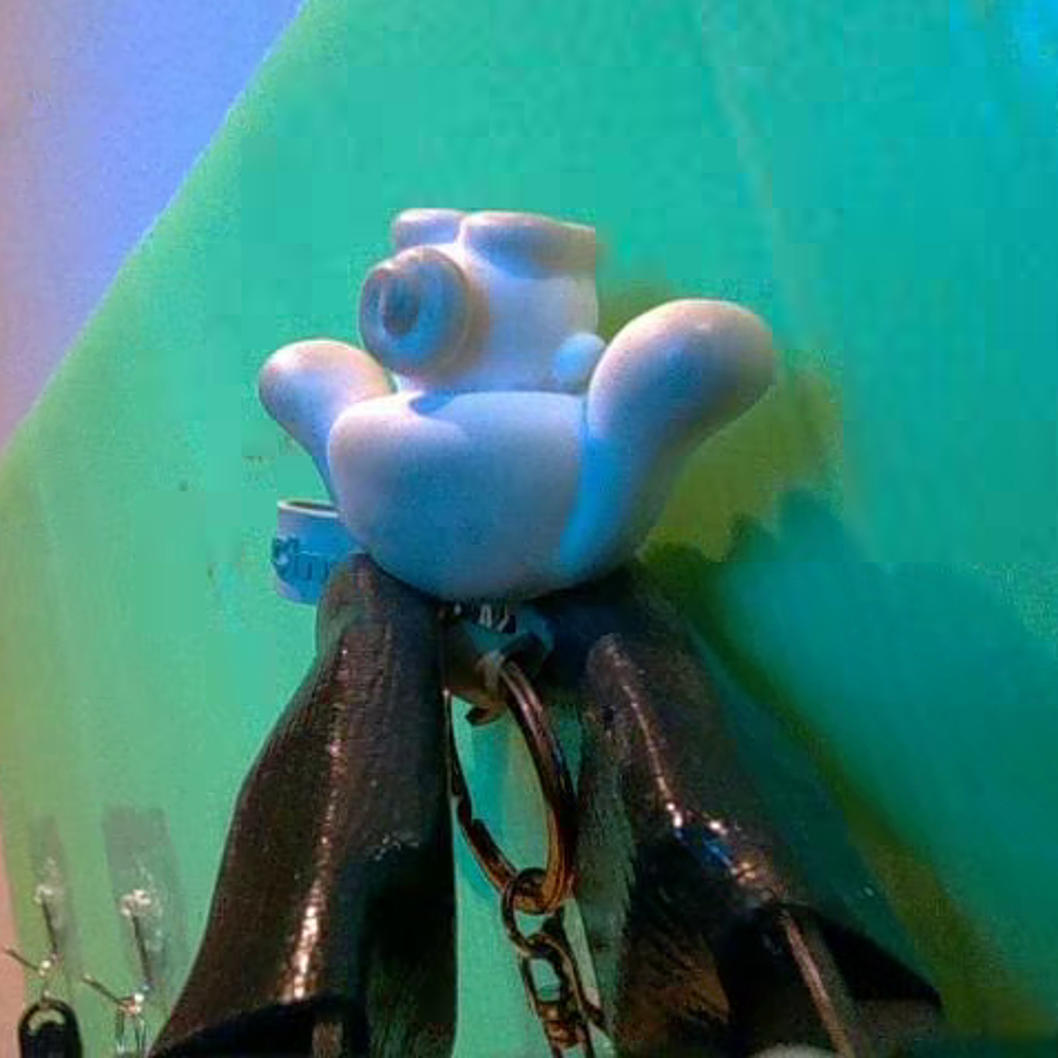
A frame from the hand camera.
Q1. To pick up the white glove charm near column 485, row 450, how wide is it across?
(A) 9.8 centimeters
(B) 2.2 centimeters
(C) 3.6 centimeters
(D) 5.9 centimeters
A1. (C)

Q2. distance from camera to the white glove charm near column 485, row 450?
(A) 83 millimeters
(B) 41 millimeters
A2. (A)

